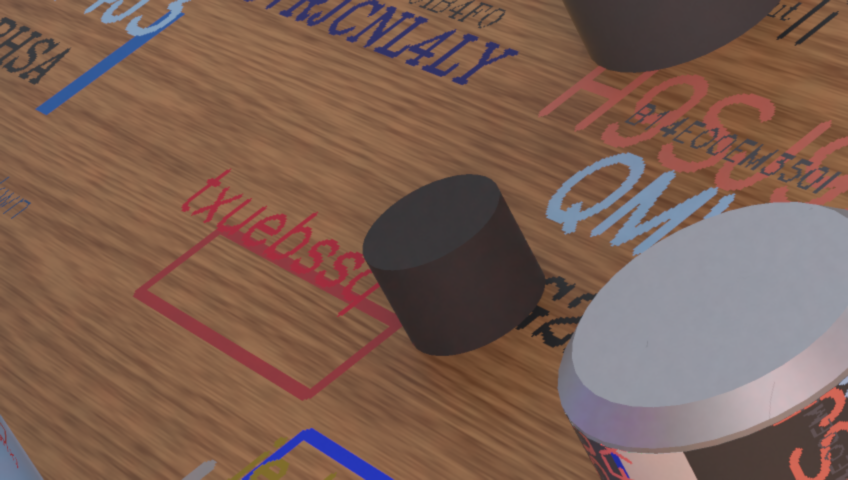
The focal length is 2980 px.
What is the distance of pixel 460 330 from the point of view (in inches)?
27.62

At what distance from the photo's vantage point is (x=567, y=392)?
42.6 centimetres

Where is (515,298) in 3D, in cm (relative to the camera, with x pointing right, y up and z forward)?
(2.2, -1.4, 70.3)

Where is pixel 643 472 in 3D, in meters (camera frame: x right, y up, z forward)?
(0.031, -0.032, 0.414)

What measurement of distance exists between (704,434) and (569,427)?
10.09 inches

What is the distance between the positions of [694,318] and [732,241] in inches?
0.69

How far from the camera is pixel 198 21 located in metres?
0.931

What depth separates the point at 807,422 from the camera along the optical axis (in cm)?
40.4

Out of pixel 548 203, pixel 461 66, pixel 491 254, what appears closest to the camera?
pixel 491 254

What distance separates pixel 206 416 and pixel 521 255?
9.1cm

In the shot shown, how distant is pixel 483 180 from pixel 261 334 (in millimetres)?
80

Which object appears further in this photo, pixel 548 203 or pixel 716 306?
pixel 548 203

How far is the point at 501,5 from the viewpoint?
846mm

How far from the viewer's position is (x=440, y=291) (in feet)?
2.283

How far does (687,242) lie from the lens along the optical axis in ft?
1.443

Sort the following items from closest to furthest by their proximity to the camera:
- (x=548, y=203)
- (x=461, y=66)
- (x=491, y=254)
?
1. (x=491, y=254)
2. (x=548, y=203)
3. (x=461, y=66)

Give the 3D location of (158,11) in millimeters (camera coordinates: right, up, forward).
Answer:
(-85, 73, 952)

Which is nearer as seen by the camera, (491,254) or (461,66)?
(491,254)

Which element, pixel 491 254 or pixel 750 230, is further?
pixel 491 254

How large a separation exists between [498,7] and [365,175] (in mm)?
77

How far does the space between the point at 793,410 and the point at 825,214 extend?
3.9cm

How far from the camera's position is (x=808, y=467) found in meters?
0.407

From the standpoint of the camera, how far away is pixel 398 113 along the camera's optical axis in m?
0.820
